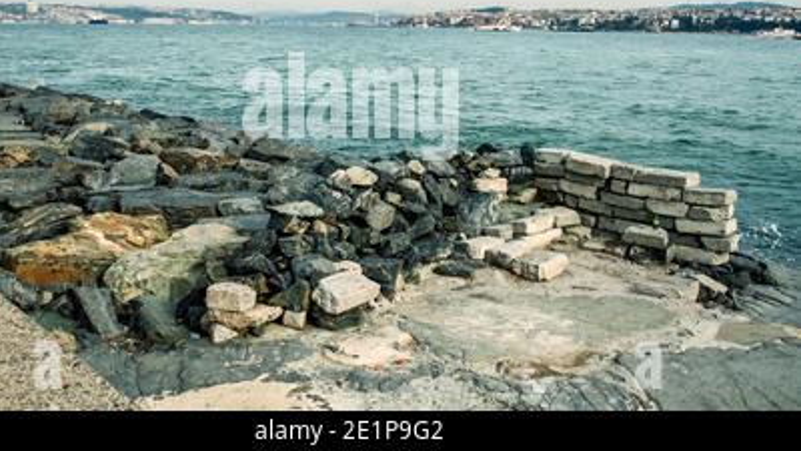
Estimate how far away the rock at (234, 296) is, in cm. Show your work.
Edges: (204, 296), (257, 296)
Actual size ≈ 39.3 cm
Apparent size = 257 − 204 = 53 px
Focal length ≈ 730 px
Depth = focal length × actual size / apparent size = 730 × 39.3 / 53 = 541.3 cm
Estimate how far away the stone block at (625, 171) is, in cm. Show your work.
Edges: (611, 168), (637, 171)
Actual size ≈ 30.3 cm
Apparent size = √((637 − 611)² + (171 − 168)²) = 26 px
Depth = focal length × actual size / apparent size = 730 × 30.3 / 26 = 850.7 cm
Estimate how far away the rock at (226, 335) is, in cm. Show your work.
Edges: (209, 334), (239, 334)
Actual size ≈ 21.7 cm
Apparent size = 239 − 209 = 30 px
Depth = focal length × actual size / apparent size = 730 × 21.7 / 30 = 528.0 cm
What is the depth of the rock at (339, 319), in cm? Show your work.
Edges: (309, 317), (362, 319)
Actual size ≈ 40.9 cm
Apparent size = √((362 − 309)² + (319 − 317)²) = 53 px
Depth = focal length × actual size / apparent size = 730 × 40.9 / 53 = 563.3 cm
